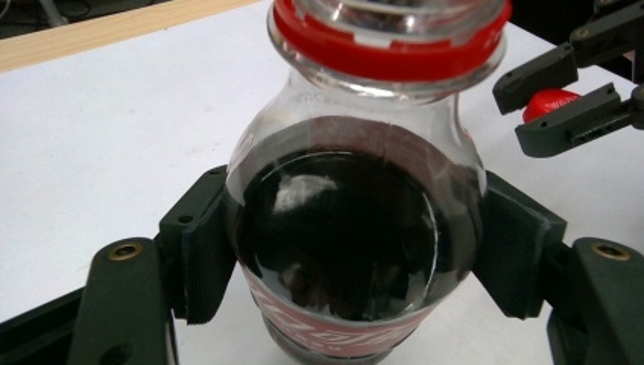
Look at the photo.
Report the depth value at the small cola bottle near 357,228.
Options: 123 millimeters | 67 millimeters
67 millimeters
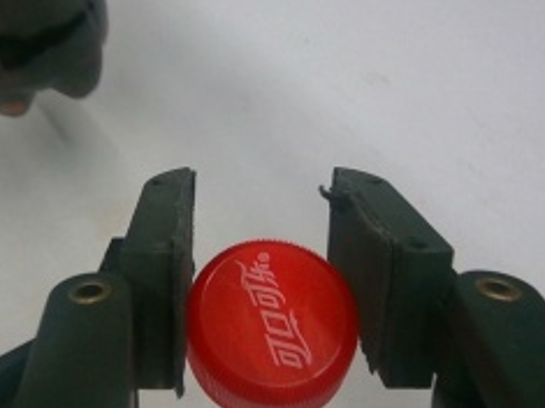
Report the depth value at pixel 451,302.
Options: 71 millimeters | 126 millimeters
71 millimeters
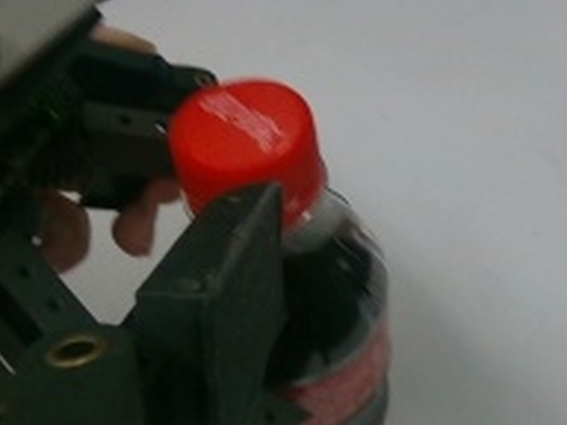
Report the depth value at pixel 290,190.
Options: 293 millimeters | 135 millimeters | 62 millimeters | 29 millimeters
135 millimeters
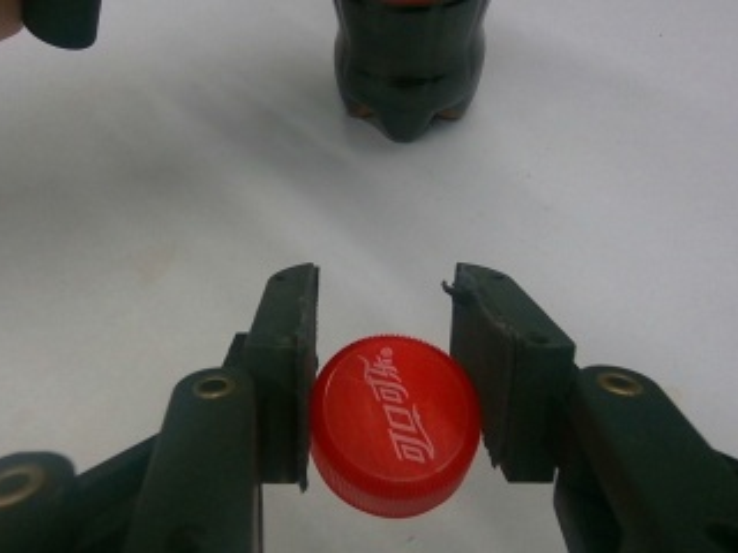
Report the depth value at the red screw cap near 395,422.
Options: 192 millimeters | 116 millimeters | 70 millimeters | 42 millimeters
70 millimeters
